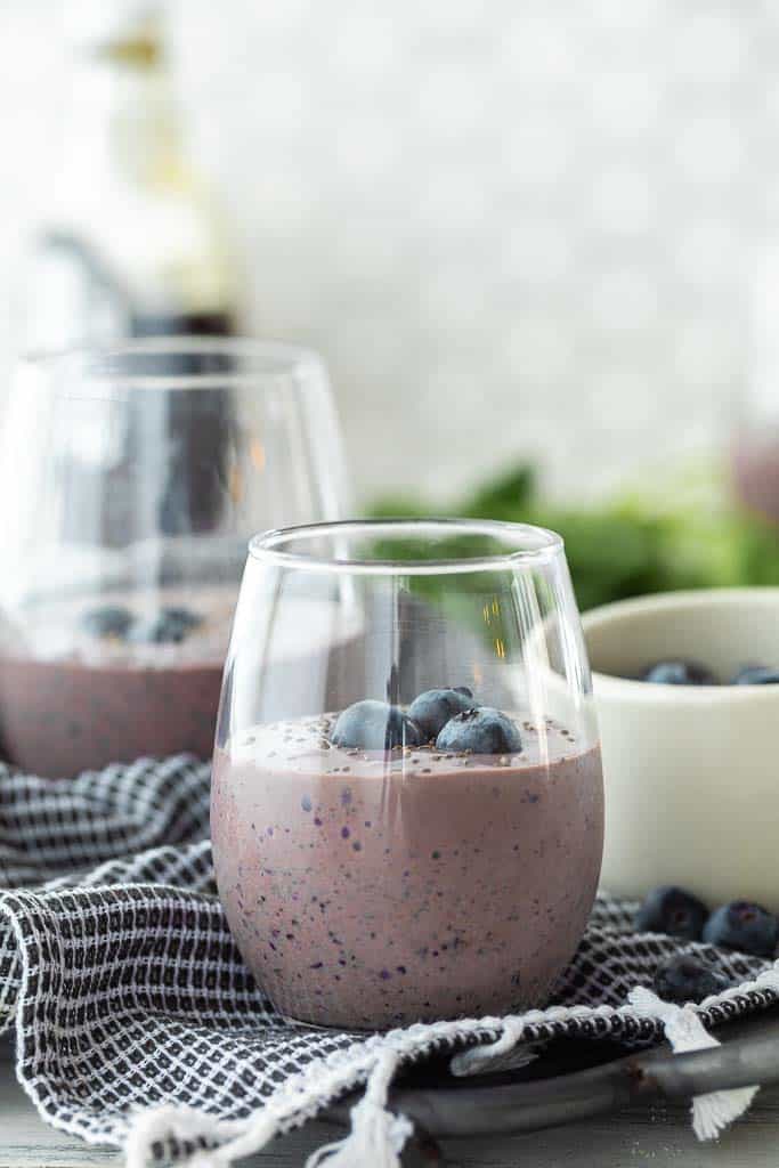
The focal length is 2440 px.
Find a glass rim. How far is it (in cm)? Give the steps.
Location: (407, 528)
Endpoints: (249, 549), (562, 544)
Size in pixels = √((562 - 249)² + (549 - 544)²) = 313 px
Actual size ≈ 6.9 cm
Depth = focal length × actual size / size in pixels = 2440 × 6.9 / 313 = 53.8 cm
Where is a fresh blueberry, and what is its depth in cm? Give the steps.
Location: (374, 727)
Endpoints: (334, 726), (419, 730)
Size in pixels = √((419 - 334)² + (730 - 726)²) = 85 px
Actual size ≈ 1.8 cm
Depth = focal length × actual size / size in pixels = 2440 × 1.8 / 85 = 51.7 cm
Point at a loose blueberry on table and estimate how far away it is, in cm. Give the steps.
Location: (688, 979)
Endpoints: (654, 979), (729, 982)
Size in pixels = √((729 - 654)² + (982 - 979)²) = 75 px
Actual size ≈ 1.7 cm
Depth = focal length × actual size / size in pixels = 2440 × 1.7 / 75 = 55.3 cm
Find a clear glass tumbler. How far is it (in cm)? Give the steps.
Location: (407, 772)
Endpoints: (404, 1021), (411, 520)
Size in pixels = √((411 - 404)² + (1021 - 520)²) = 501 px
Actual size ≈ 10.6 cm
Depth = focal length × actual size / size in pixels = 2440 × 10.6 / 501 = 51.6 cm
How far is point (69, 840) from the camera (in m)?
0.651
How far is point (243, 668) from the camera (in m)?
0.533
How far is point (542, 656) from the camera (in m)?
0.528
